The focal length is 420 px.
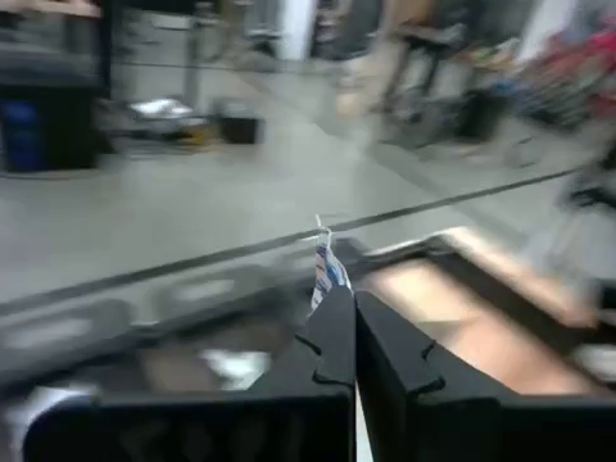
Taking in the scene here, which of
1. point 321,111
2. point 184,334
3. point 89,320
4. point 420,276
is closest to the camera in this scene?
point 89,320

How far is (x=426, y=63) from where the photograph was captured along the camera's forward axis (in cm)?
402.7

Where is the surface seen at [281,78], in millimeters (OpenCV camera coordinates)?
(-322, -1883, 5163)

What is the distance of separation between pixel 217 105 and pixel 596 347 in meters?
3.483

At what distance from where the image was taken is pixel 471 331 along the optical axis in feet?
1.913

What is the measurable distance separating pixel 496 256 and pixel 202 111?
123.35 inches

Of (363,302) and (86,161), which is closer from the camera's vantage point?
(363,302)

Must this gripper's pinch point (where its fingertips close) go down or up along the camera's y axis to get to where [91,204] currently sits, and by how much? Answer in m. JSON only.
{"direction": "up", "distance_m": 0.162}

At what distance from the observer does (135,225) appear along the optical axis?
7.167ft

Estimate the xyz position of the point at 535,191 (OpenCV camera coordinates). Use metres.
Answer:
(2.071, -0.356, 3.703)

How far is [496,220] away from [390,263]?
2678 millimetres

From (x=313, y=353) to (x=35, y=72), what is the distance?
2818 mm

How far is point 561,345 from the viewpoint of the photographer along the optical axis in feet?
1.888

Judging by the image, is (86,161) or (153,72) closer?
(86,161)

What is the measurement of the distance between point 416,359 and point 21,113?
8.914ft

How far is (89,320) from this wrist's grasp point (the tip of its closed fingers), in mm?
363

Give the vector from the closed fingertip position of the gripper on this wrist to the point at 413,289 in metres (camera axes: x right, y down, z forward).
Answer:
(0.153, 0.071, 0.536)

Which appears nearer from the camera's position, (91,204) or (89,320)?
(89,320)

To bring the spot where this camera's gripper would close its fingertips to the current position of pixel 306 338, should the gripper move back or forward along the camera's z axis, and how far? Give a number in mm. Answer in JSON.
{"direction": "back", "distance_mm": 32}

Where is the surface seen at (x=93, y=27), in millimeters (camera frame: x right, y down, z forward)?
(-1429, -1354, 2791)

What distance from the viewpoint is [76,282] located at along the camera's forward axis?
1748 millimetres

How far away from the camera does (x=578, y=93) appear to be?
433.4 cm

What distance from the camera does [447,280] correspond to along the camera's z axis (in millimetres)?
682

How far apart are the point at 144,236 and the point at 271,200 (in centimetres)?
85.1

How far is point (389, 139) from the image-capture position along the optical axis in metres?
4.183

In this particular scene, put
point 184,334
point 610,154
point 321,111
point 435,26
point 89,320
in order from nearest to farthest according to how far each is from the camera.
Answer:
point 89,320, point 184,334, point 610,154, point 435,26, point 321,111

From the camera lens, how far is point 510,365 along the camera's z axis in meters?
0.541
